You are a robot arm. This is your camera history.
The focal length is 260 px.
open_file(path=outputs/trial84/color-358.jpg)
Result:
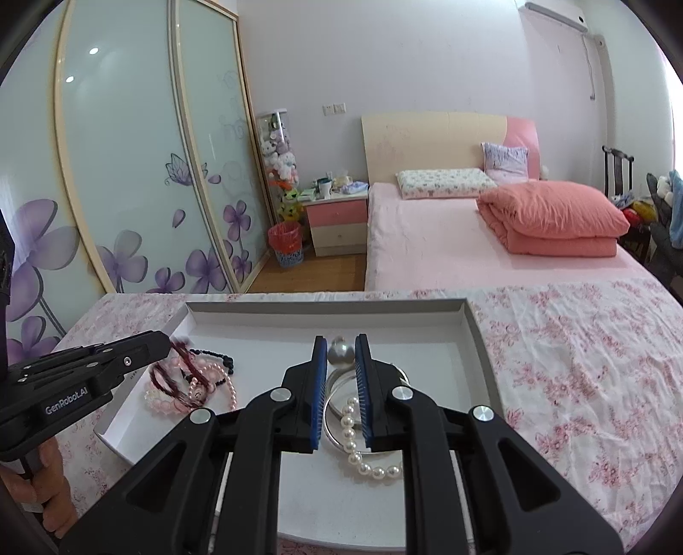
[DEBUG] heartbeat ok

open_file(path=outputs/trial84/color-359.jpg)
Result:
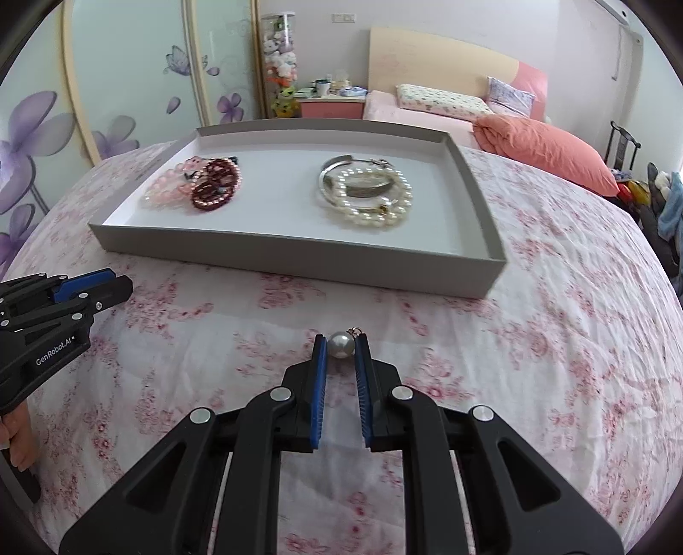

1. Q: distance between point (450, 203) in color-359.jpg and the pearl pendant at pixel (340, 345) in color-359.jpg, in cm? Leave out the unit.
16.2
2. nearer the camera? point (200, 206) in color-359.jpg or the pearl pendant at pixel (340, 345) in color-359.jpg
pearl pendant at pixel (340, 345) in color-359.jpg
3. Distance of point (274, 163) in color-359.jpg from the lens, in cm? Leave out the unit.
25.2
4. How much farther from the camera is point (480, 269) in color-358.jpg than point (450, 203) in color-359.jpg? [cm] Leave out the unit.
64.2
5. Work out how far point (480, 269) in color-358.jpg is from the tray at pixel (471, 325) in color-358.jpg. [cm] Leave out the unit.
74.8
